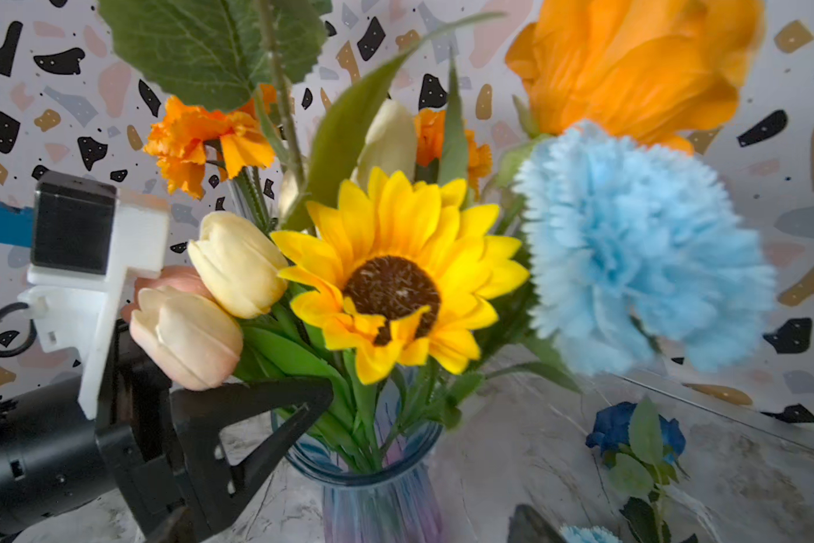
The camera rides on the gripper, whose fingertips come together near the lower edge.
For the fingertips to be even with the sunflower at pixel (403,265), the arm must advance 6.6 centimetres.
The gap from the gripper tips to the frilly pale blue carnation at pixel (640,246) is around 9.0 centimetres.
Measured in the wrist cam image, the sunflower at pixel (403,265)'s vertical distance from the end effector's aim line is 3.7 centimetres up.
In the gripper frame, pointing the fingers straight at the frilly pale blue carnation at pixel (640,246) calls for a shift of 6.4 centimetres right and 5.9 centimetres up.
